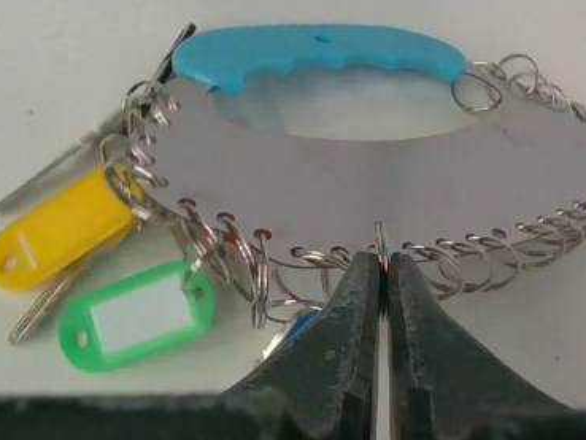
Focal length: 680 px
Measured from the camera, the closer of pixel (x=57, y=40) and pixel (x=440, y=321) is pixel (x=440, y=321).
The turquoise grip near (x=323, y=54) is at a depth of 9 inches.
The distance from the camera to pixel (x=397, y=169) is 7 inches.
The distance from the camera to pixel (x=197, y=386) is 8 inches.
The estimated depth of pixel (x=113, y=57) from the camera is 10 inches.
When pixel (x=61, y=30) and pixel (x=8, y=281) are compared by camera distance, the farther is pixel (x=61, y=30).
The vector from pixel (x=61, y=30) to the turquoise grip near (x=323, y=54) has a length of 4 inches.
